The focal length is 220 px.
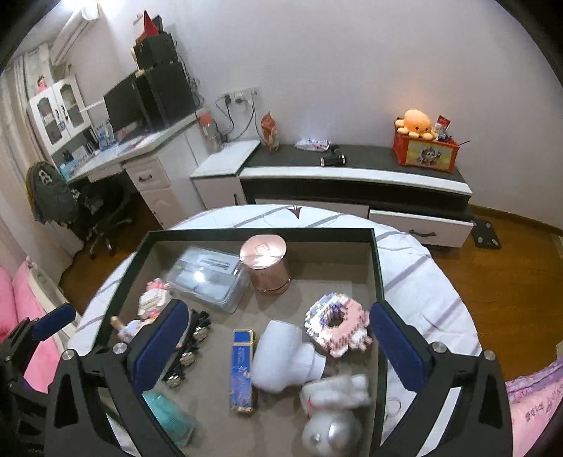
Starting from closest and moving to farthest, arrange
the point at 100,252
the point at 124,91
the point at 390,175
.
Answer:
the point at 390,175, the point at 124,91, the point at 100,252

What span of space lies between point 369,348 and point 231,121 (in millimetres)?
1365

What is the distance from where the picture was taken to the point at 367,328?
0.167 metres

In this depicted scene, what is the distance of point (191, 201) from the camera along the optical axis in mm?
1163

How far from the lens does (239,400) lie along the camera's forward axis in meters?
0.145

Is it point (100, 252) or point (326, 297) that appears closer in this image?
point (326, 297)

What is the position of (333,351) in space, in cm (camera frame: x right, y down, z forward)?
(4.5, 8.9, 15.4)

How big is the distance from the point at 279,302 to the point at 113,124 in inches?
72.76

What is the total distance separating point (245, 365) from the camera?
0.547 feet

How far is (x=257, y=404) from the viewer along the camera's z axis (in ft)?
0.502

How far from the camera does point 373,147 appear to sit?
1051 mm

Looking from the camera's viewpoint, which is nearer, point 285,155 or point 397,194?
point 397,194

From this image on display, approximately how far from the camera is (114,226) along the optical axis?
156.7cm

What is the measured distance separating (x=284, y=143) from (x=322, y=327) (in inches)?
48.87

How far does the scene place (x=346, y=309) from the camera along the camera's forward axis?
177 millimetres

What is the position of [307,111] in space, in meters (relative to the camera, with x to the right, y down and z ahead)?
(0.163, -0.713, 1.039)

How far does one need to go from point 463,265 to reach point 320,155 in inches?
39.89

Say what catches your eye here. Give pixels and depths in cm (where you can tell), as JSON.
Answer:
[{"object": "clear plastic box", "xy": [207, 277]}, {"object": "big dark tray", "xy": [260, 234], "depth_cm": 22.8}, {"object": "shiny pink-gold metal can", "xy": [265, 268], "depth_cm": 19.6}]
